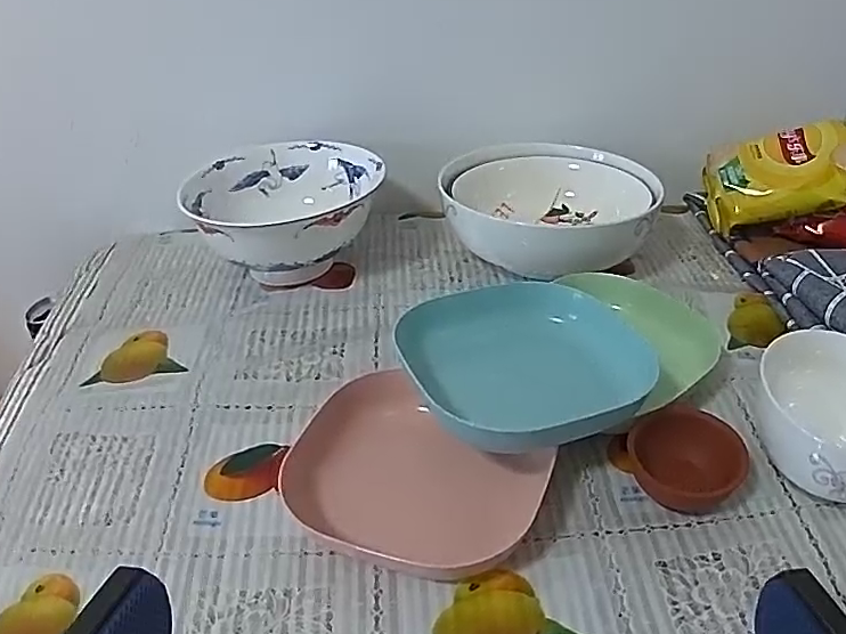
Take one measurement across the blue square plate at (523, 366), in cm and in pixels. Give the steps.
True size ≈ 13.9 cm
Opposite edges: (416, 385), (647, 344)
Size in pixels = sqrt((647 - 416)^2 + (385 - 344)^2) = 235 px
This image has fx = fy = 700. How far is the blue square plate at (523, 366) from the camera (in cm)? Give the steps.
Depth = focal length * true size / size in pixels = 700 * 13.9 / 235 = 41.4 cm
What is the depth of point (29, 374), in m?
0.482
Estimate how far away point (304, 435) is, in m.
0.394
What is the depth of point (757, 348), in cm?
50.5
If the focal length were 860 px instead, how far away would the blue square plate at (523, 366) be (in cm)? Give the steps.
Depth = focal length * true size / size in pixels = 860 * 13.9 / 235 = 50.9 cm
